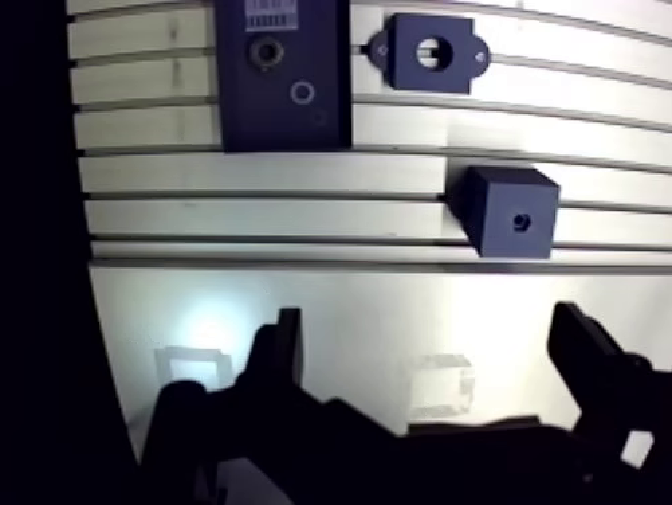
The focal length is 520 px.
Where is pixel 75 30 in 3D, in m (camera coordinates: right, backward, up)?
(-0.274, -0.456, 0.235)

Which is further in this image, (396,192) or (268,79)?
(396,192)

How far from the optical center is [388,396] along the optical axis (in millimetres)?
620

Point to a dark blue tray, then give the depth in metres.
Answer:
[323,69], 0.473 metres

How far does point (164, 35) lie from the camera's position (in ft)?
1.52

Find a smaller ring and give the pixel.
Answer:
[303,93]

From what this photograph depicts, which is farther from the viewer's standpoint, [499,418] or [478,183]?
[499,418]

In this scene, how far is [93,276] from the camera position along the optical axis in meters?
0.55

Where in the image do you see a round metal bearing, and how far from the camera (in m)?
(266,50), 0.465 m

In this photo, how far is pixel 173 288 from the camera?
55.9 cm

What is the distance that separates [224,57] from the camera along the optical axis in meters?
0.45

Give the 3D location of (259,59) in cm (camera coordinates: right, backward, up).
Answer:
(-7.3, -46.3, 18.3)

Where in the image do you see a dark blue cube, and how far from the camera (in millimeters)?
(510,212), 463 millimeters

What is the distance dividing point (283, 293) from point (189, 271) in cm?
10.7

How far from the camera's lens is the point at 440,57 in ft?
1.53

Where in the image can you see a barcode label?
(266, 12)

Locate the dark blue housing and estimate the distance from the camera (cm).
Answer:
(429, 55), 47.6 cm

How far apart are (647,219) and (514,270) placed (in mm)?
184

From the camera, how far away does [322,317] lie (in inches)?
22.64

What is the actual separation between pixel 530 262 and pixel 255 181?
1.045 ft

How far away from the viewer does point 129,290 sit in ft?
1.83

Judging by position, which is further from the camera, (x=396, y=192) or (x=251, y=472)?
(x=251, y=472)

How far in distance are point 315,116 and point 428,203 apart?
0.15 meters
